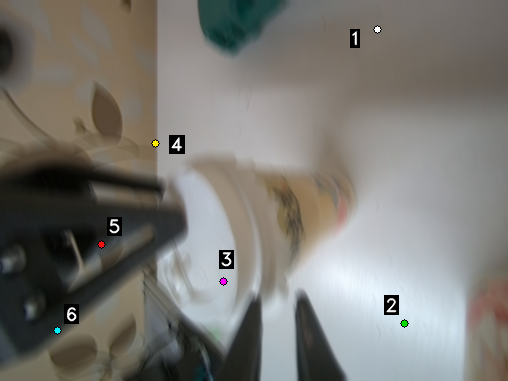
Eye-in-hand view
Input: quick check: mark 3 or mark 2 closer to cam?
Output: mark 3
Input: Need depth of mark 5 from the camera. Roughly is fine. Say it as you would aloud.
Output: one hundred forty-one millimetres
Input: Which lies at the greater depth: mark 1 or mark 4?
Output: mark 4
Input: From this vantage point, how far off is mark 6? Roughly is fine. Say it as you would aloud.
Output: one hundred four millimetres
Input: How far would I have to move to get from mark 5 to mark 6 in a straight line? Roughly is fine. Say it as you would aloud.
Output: forty-six millimetres
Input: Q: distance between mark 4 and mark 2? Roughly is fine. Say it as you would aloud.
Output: six hundred fifty-four millimetres
